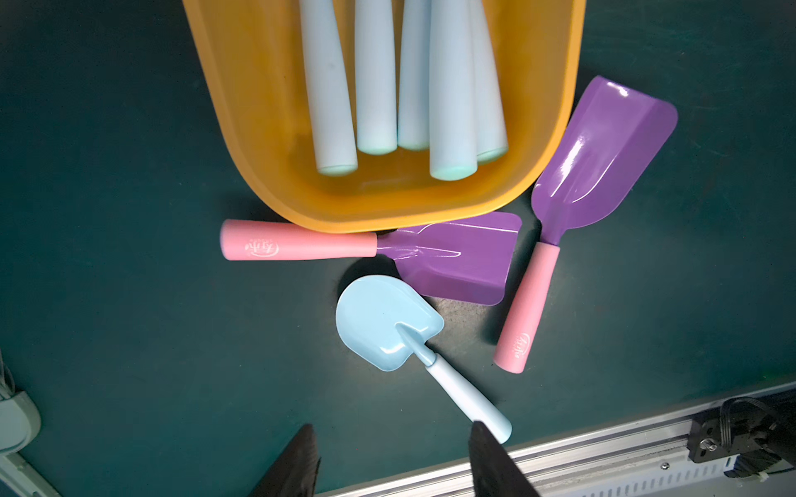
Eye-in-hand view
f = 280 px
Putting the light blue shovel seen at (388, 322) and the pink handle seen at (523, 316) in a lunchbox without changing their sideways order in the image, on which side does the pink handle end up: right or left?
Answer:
right
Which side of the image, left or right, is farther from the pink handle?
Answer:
left
